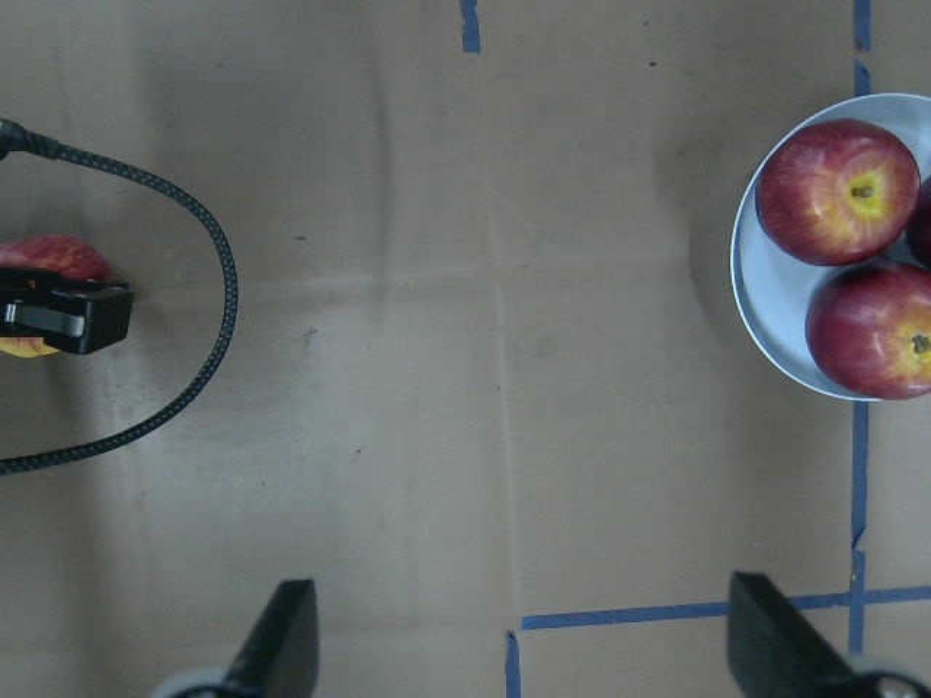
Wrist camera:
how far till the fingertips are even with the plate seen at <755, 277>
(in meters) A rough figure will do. 0.27 m
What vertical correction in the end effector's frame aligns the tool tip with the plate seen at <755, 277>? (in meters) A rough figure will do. 0.07 m up
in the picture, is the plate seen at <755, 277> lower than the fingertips no
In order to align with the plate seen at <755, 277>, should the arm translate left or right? right
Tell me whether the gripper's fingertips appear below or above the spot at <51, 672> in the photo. above
